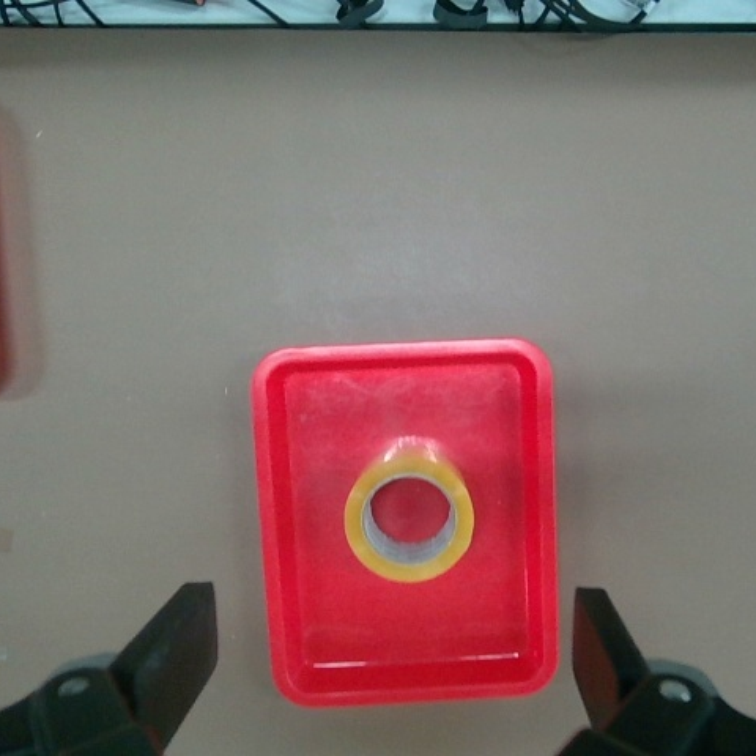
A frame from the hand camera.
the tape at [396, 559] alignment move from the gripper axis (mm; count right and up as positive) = -25, -139
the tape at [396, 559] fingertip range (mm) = 382
